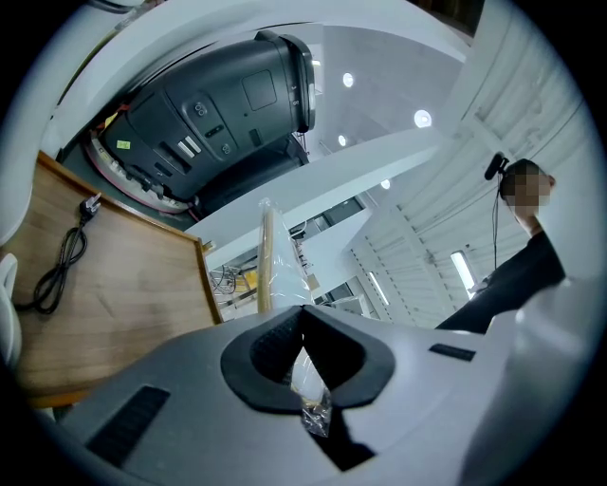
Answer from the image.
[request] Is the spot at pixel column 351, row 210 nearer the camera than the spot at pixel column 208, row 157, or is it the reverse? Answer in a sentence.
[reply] The spot at pixel column 208, row 157 is in front.
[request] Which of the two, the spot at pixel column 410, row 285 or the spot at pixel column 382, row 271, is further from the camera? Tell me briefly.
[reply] The spot at pixel column 382, row 271.
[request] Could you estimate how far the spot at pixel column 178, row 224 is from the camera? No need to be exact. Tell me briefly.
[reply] About 78 centimetres from the camera.
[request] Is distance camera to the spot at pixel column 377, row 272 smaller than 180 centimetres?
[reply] Nope
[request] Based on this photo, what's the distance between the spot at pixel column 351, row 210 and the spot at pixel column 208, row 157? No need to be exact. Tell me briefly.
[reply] Just about 531 centimetres.
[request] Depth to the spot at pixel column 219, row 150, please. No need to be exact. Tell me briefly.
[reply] Estimated at 58 centimetres.
